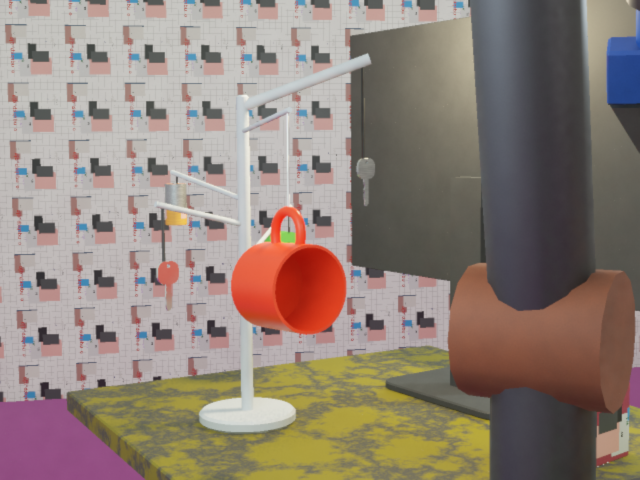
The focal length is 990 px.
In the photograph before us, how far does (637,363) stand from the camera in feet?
15.439

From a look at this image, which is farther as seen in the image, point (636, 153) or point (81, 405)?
point (81, 405)

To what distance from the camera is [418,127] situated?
4.417 feet

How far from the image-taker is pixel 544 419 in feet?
2.047

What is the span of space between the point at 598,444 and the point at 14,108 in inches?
138.90

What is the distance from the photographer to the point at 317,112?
4.311 metres

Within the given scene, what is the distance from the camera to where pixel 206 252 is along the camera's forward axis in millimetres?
4278

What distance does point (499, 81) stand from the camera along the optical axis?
23.11 inches

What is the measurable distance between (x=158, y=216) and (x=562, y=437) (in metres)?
3.705

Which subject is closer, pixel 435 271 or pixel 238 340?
pixel 435 271

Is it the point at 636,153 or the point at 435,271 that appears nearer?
the point at 636,153

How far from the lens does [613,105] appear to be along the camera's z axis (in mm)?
915

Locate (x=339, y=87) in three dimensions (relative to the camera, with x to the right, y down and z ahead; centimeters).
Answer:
(8.5, -66.4, 431.8)

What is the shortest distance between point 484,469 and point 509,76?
0.520 metres

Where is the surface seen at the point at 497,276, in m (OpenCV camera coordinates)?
(0.112, 0.023, 0.625)

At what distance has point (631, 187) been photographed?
41.97 inches

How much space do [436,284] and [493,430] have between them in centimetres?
385.5
